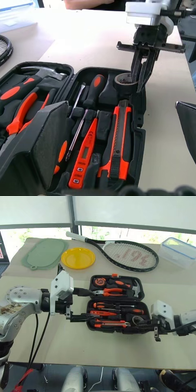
Operator: Find the real distance, not the image one, between the utility knife at pixel 119,139 and the slim orange tester at pixel 85,151. Give it in centimeters. Roughly is fine.
Robot: 5cm
Operator: Please report the distance between the lens and the slim orange tester at pixel 85,151. Give it in centimeters. Roughly is fine.
Robot: 22cm
Operator: depth from camera for the utility knife at pixel 119,139
Give it in centimeters. Roughly is fine.
Robot: 23cm
